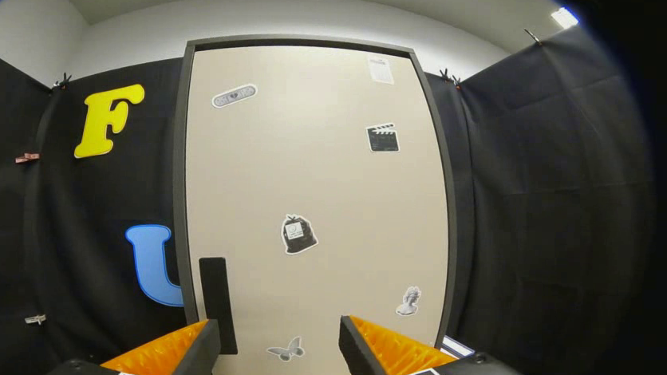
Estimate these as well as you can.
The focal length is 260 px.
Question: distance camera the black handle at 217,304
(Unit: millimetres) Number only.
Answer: 258

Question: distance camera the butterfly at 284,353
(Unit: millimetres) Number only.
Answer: 266

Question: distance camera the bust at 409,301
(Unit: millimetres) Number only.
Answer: 320

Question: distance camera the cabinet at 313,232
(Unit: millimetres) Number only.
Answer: 303

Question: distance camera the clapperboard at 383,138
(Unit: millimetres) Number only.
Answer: 344

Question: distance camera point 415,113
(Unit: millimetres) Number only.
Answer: 364

